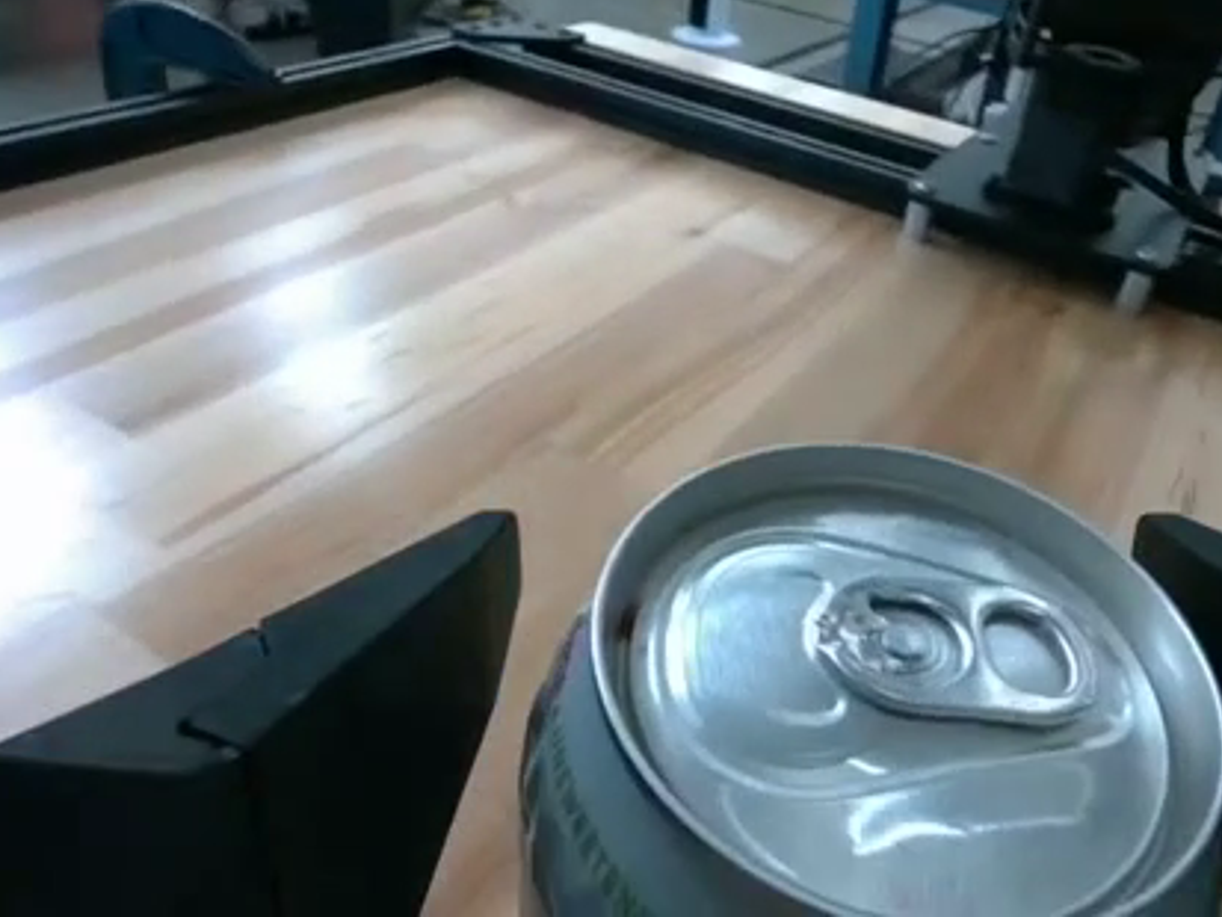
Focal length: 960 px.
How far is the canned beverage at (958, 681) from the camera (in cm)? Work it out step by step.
True size ≈ 5.8 cm
Opposite edges: (548, 681), (1214, 681)
Apparent size = 1214 - 548 = 666 px
Depth = focal length * true size / apparent size = 960 * 5.8 / 666 = 8.4 cm
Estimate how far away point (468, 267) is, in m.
0.390
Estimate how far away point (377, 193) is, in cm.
43.8
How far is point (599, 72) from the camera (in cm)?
60.9
